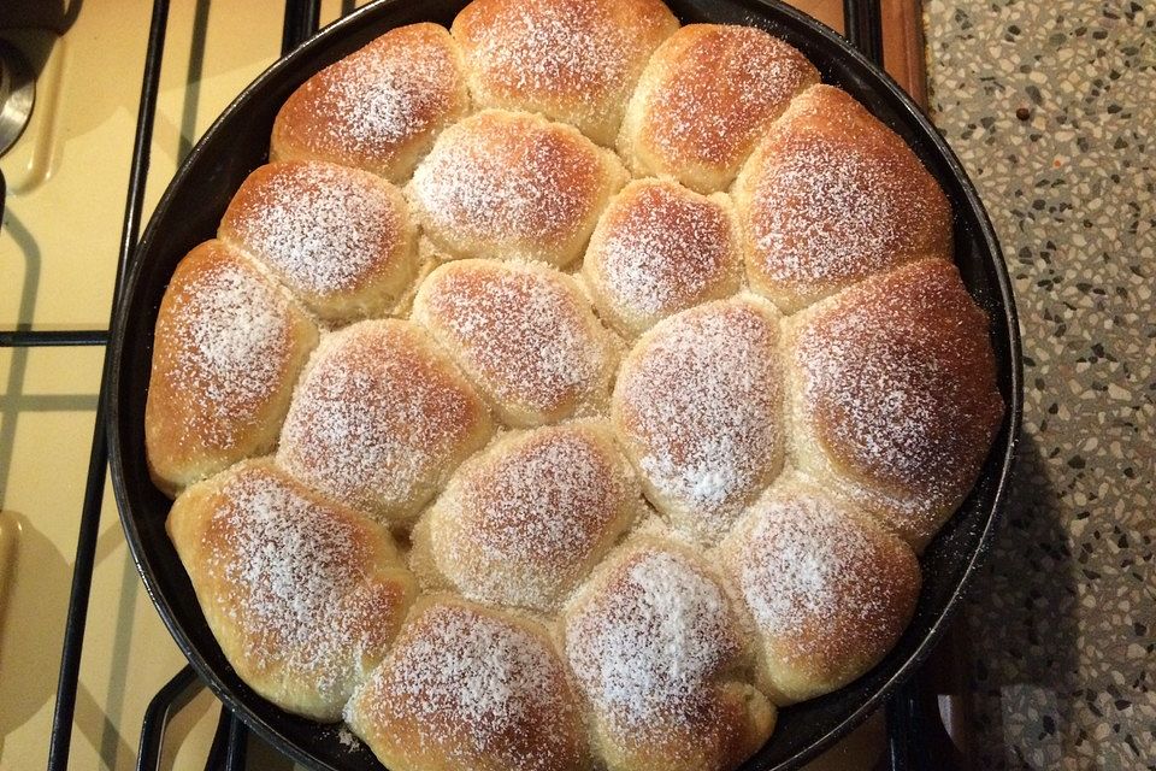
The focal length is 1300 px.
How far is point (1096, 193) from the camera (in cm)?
55.9
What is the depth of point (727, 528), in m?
0.422
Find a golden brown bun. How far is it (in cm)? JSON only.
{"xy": [895, 395], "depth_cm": 41.7}
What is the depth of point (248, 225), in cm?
45.0
